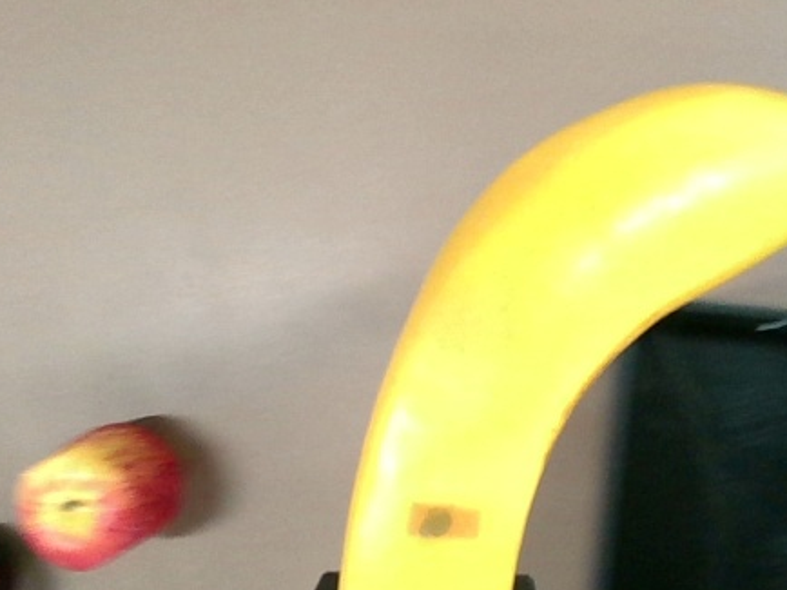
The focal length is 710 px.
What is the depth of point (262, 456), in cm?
39.4
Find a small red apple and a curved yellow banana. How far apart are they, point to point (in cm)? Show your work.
Small red apple: pixel (107, 491), depth ≈ 34.4 cm
Curved yellow banana: pixel (651, 200), depth ≈ 11.1 cm
Difference in the image plane ≈ 22.4 cm
Depth difference = 34.4 - 11.1 = 23.3 cm
Distance = sqrt(difference in the image plane^2 + depth difference^2) = sqrt(22.4^2 + 23.3^2) = 32.3 cm
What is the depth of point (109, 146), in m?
0.380
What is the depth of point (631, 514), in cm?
37.0
